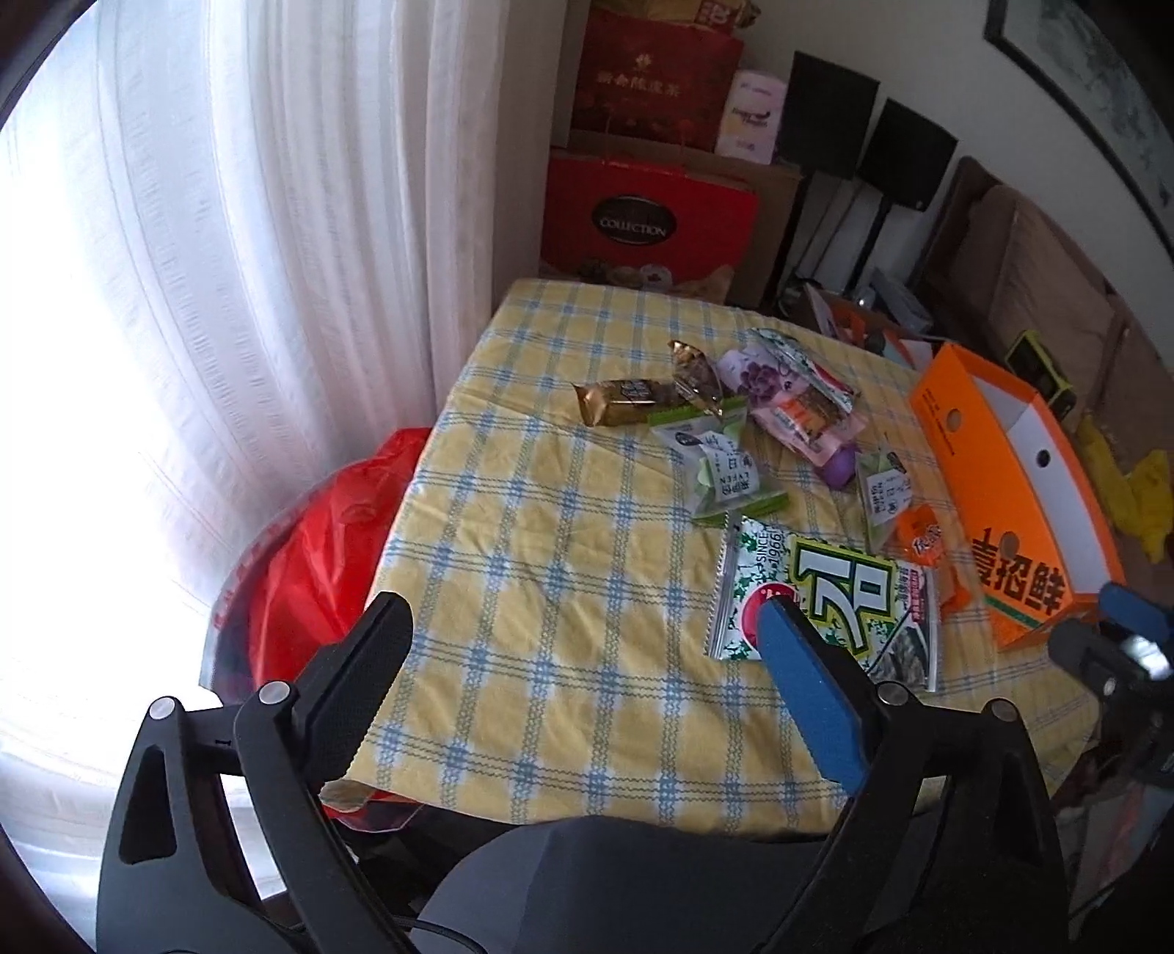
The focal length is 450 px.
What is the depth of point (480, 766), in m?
0.154
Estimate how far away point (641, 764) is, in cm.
16.0
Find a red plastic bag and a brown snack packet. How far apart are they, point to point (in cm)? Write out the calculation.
Red plastic bag: at (312, 591), depth ~ 30.9 cm
Brown snack packet: at (605, 402), depth ~ 26.2 cm
Offset across the image ~ 26.8 cm
Depth offset = 30.9 - 26.2 = 4.7 cm
Straight-line distance = sqrt(offset across the image**2 + depth offset**2) = sqrt(26.8**2 + 4.7**2) = 27.2 cm
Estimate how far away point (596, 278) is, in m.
0.630
